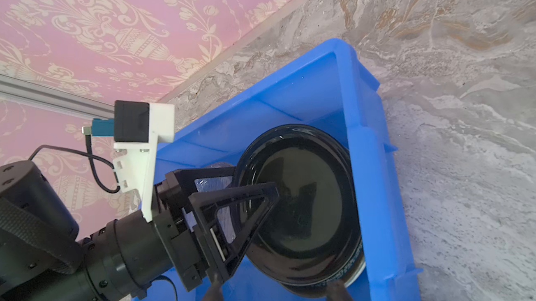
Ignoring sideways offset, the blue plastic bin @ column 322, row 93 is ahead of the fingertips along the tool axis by 8.3in.
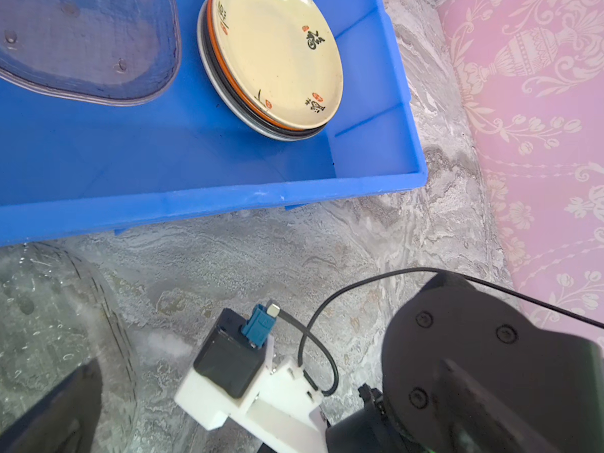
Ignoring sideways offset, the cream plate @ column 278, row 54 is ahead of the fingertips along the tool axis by 11.1in.
